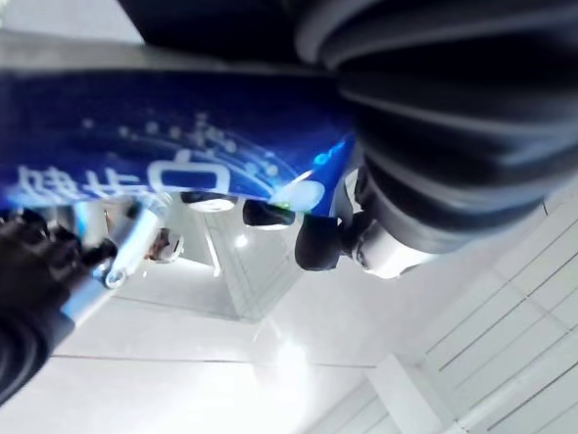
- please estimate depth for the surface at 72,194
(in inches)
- Maybe 4.7 in.
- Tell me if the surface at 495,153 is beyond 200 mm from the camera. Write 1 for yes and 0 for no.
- 0
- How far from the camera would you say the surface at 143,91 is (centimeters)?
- Estimated at 8.4 cm.
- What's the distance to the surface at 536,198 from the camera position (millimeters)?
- It's roughly 86 mm from the lens.
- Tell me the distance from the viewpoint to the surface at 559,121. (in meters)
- The camera is 0.057 m from the surface at 559,121.
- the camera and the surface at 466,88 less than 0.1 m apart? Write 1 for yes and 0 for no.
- 1
